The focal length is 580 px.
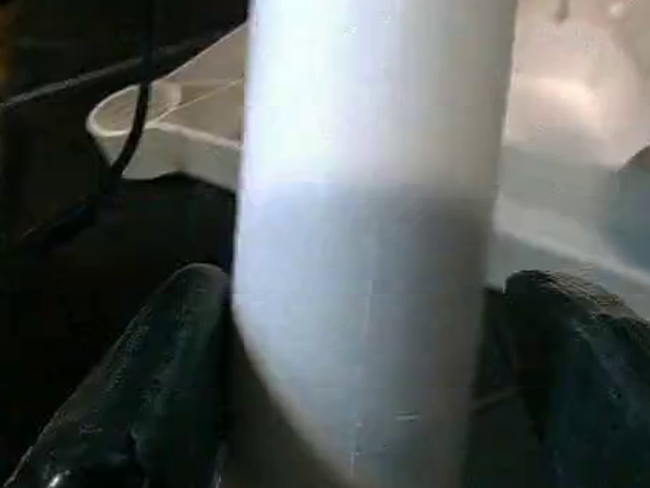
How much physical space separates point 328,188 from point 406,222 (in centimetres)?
1.2

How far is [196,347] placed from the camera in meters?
0.077

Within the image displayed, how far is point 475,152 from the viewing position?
0.083 metres

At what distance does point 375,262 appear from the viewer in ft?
0.260

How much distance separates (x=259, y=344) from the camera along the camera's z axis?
84 millimetres

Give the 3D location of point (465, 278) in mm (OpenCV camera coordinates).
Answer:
(20, 5, 83)

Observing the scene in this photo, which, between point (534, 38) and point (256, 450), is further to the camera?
point (534, 38)

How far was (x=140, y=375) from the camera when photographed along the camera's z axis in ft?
0.231

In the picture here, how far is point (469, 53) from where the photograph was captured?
0.082 m

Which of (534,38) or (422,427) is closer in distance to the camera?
(422,427)

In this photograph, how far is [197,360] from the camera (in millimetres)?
76

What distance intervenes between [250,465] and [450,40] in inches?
2.64

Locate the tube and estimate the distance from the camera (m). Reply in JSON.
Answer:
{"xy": [368, 188], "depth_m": 0.079}

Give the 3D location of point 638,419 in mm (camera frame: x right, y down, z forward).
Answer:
(37, 21, 67)

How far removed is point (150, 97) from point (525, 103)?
0.705ft

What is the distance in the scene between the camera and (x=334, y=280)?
0.262 ft
